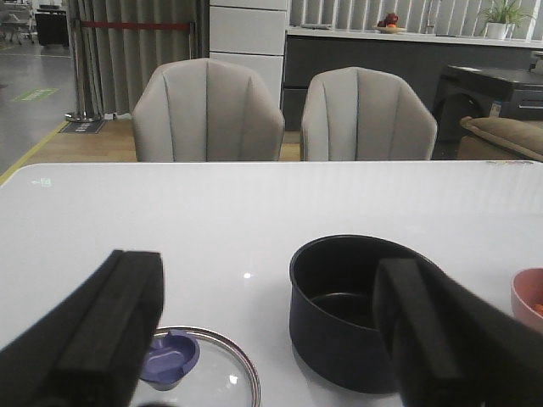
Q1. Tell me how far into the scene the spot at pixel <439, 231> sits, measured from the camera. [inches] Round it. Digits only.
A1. 29

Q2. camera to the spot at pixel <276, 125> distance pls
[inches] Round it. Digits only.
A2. 53

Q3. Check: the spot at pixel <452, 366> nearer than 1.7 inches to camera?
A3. No

